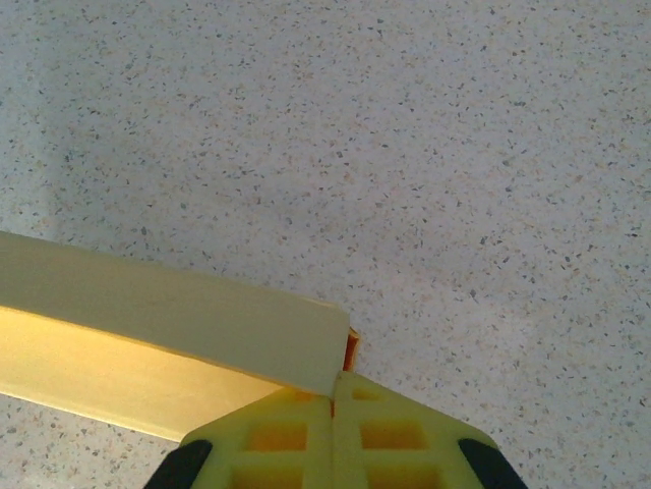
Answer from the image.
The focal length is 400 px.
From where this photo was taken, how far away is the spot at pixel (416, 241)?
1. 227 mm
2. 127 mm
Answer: 1.
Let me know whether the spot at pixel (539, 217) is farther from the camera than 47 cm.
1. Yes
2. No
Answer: 2.
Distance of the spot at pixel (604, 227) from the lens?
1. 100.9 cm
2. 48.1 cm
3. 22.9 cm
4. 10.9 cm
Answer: 3.
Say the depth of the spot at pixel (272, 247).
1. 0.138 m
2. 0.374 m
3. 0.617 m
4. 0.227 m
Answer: 4.
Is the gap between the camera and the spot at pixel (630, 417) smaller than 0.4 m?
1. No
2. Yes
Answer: 2.
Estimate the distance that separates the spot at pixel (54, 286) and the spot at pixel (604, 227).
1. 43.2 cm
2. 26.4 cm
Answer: 2.
